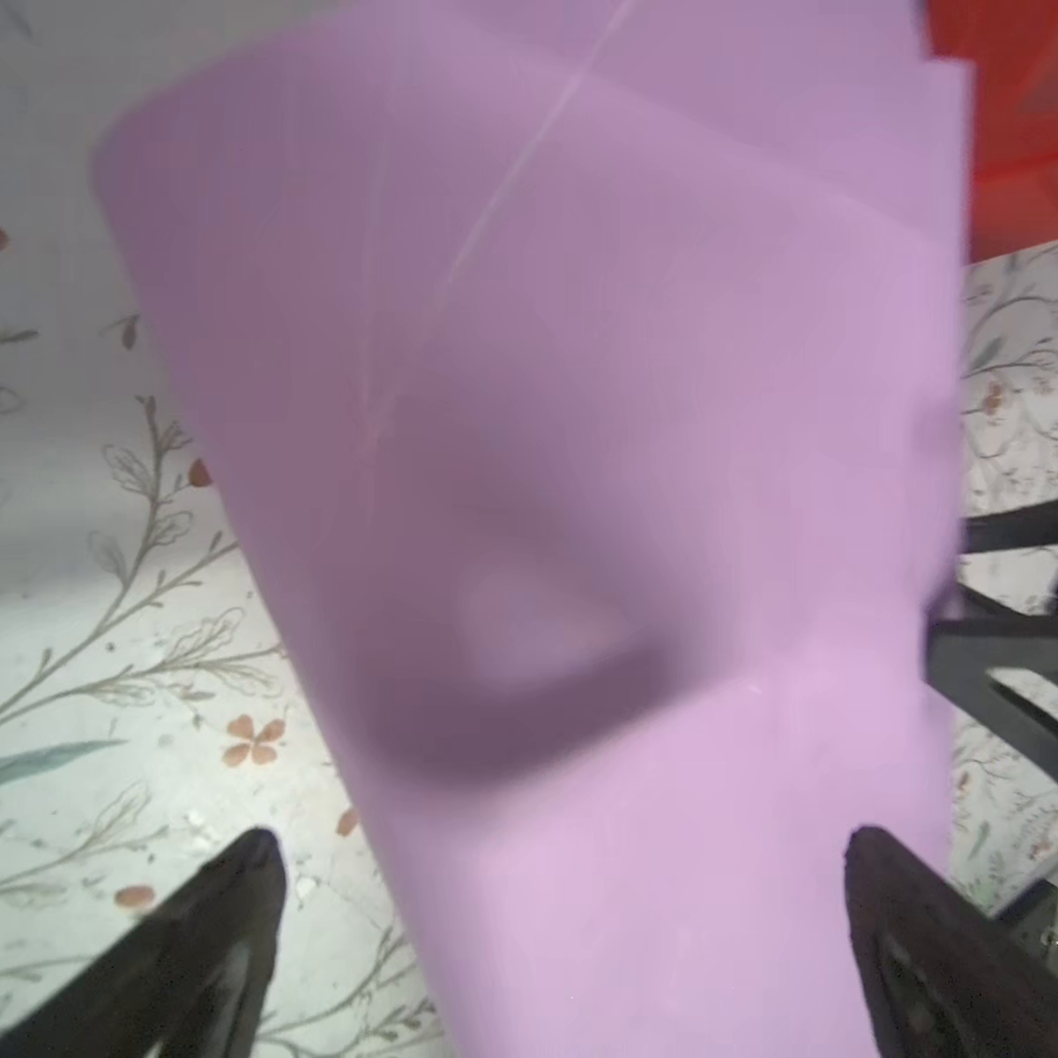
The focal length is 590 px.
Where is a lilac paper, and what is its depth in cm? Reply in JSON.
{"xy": [705, 354], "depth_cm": 10.6}
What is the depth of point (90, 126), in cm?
11.7
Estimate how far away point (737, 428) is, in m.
0.110
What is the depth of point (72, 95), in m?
0.115
